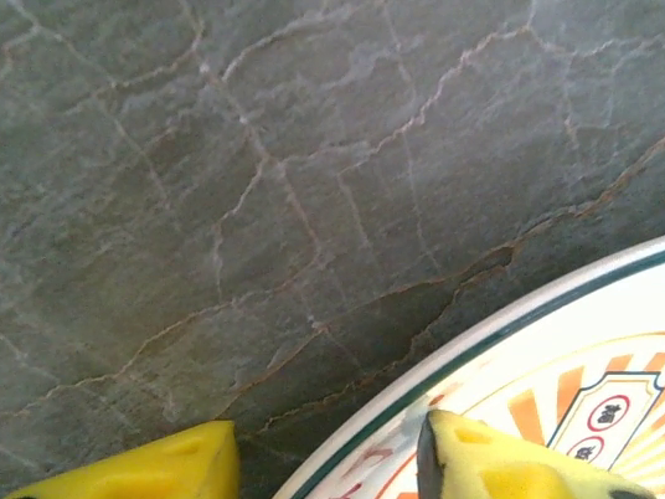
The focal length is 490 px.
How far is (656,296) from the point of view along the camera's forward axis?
0.090 metres

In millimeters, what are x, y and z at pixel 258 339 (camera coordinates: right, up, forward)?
(-12, -15, 81)

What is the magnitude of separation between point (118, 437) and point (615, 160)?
9.8cm

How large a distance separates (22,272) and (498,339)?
67 mm

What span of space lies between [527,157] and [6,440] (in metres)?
0.096

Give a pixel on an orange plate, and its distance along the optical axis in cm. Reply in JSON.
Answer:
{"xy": [582, 417], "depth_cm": 10.8}

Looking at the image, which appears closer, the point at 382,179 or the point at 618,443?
the point at 382,179

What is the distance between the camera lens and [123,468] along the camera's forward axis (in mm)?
71

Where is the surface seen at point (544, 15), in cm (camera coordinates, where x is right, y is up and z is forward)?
(2.9, 3.2, 6.7)

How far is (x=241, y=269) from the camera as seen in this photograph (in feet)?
0.243

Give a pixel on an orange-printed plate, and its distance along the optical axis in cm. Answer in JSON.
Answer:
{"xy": [632, 330], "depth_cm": 9.6}

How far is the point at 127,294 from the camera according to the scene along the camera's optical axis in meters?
0.071

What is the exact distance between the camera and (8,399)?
0.074 meters

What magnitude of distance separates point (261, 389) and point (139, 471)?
24 mm

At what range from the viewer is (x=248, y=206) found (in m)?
0.069

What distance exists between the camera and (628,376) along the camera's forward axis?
10.6 cm

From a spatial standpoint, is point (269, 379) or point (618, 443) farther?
point (618, 443)

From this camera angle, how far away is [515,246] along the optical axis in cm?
8.7

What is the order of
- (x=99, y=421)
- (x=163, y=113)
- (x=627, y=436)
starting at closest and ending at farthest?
(x=163, y=113) → (x=99, y=421) → (x=627, y=436)
